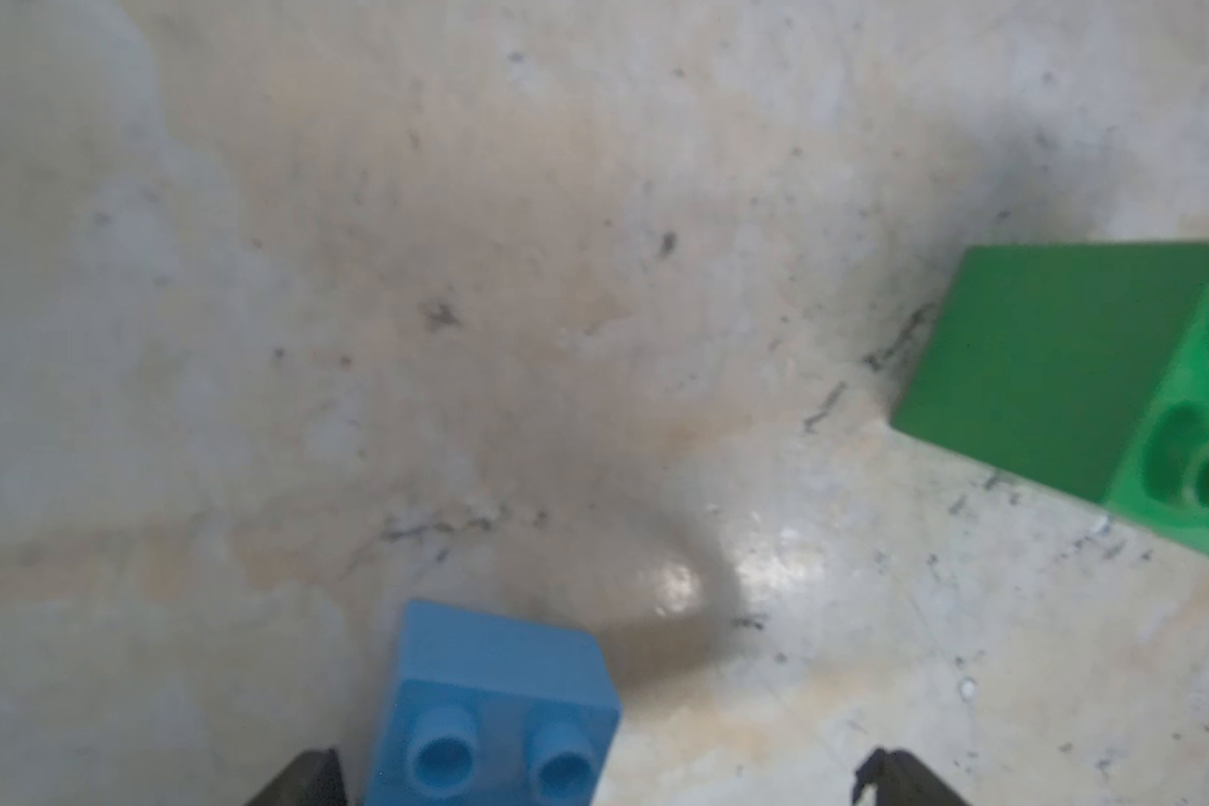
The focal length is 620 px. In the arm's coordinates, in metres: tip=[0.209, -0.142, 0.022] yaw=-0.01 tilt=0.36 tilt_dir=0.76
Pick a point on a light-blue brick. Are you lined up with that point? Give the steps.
Light-blue brick: at (486, 793)
Spot straight below the gripper: (588, 769)
Gap right in the picture: about -0.016 m
Gap up in the picture: about 0.006 m, ignoring height (the point only appears below the landing spot because of the viewpoint)
Picture right, in the arm's axes = (cos(yaw), sin(yaw)) = (cos(-0.01), sin(-0.01)) = (1.000, -0.010)
Picture up, in the arm's axes = (-sin(yaw), cos(yaw)) = (0.010, 1.000)
Move = gap right * picture right + gap up * picture up = -0.016 * (1.000, -0.010) + 0.006 * (0.010, 1.000) = (-0.016, 0.006) m
Target = tip + move = (0.209, -0.142) + (-0.016, 0.006) = (0.193, -0.136) m
Length of the move = sqrt((-0.016)^2 + 0.006^2) = 0.017 m
Lined up (within 0.02 m)? 0.017 < 0.02, so yes
